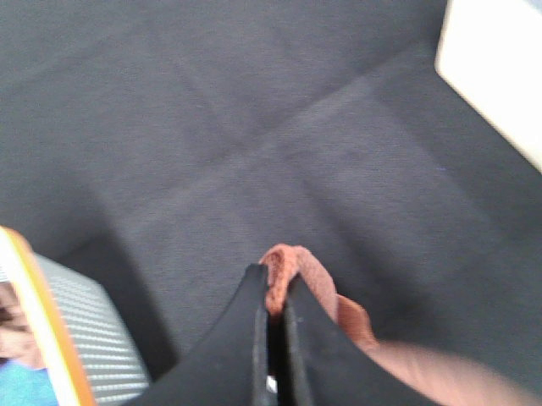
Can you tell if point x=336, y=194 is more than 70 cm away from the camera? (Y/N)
N.
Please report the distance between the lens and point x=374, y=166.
53.2 cm.
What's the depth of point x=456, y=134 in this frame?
53.2 cm.
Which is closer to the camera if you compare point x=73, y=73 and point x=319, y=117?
Point x=319, y=117.
